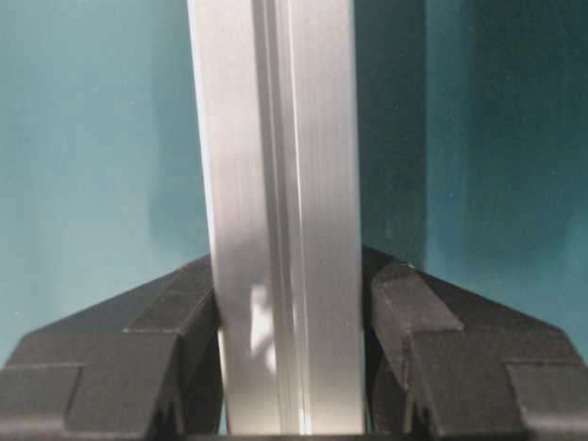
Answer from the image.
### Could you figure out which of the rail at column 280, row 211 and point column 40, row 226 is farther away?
point column 40, row 226

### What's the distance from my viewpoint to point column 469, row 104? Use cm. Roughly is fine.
approximately 16 cm

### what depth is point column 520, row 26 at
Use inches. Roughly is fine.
approximately 6 in

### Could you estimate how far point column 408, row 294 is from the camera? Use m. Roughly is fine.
approximately 0.11 m

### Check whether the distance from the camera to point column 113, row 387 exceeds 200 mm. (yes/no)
no

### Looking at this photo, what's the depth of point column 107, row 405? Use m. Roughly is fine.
approximately 0.07 m

